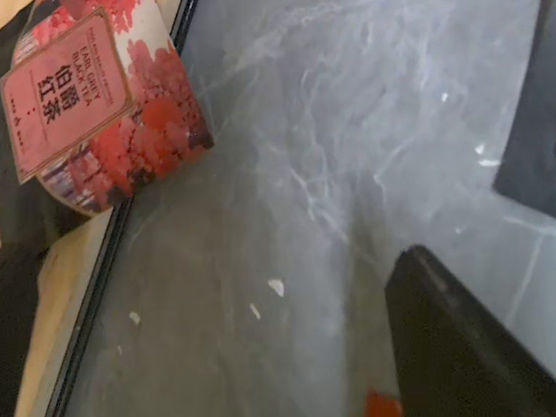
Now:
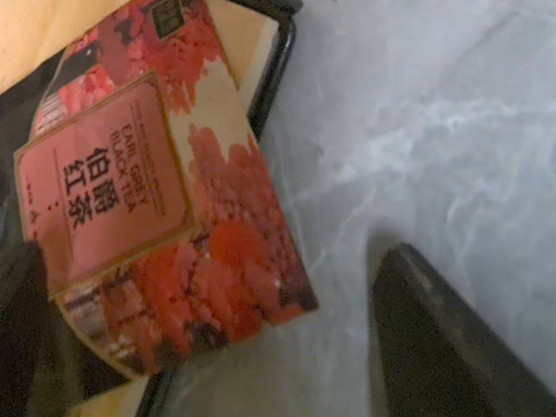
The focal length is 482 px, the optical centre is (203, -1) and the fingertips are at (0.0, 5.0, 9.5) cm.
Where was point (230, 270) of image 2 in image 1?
[156, 131]
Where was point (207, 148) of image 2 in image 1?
[140, 53]
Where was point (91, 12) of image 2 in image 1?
out of view
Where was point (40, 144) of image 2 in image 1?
[19, 70]
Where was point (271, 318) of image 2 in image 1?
[184, 158]
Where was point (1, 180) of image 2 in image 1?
out of view
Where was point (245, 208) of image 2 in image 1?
[166, 89]
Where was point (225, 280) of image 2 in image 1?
[153, 138]
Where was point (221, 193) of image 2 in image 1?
[150, 82]
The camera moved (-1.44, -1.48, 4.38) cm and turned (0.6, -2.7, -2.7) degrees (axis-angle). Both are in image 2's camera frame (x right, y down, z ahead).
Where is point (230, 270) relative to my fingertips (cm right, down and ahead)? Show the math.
In image 1: (156, 131)
Lens distortion: small
Corrected for the turn = (156, 131) rotated by (-0.6, 2.7, 2.7) degrees = (172, 134)
Parallax in y = 134 − 270 = -136 px
Pixels from centre = 134 − (-1) = 135 px
Depth = (focal length × move down − pixels from centre × move ahead) / parallax = (482 × (-1.48) − 135 × 4.38) / (-136) = (-713.36 − 591.3) / (-136) = -1304.66 / (-136) = 9.6 cm
Right of the camera ≈ 0.5 cm
Down from the camera ≈ 5.1 cm
Offset = (right, down, depth) − fingertips = (0.5, 5.1, 9.6) − (0.0, 5.0, 9.5) = (0.5, 0.1, 0.1) cm
Is that point where the fingertips would close? yes
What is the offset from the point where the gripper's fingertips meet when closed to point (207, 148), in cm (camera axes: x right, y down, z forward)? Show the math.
In image 1: (140, 53)
Lens distortion: small
Corrected for the turn = (140, 53) rotated by (-0.6, 2.7, 2.7) degrees = (160, 55)
Parallax in y = 55 − 148 = -93 px
Pixels from centre = 55 − (-1) = 56 px
Depth = (focal length × move down − pixels from centre × move ahead) / parallax = (482 × (-1.48) − 56 × 4.38) / (-93) = (-713.36 − 245.28) / (-93) = -958.64 / (-93) = 10.3 cm
Right of the camera ≈ 0.1 cm
Down from the camera ≈ 3.0 cm
Offset = (right, down, depth) − fingertips = (0.1, 3.0, 10.3) − (0.0, 5.0, 9.5) = (0.1, -2.0, 0.8) cm
Is that point where the fingertips would close? no
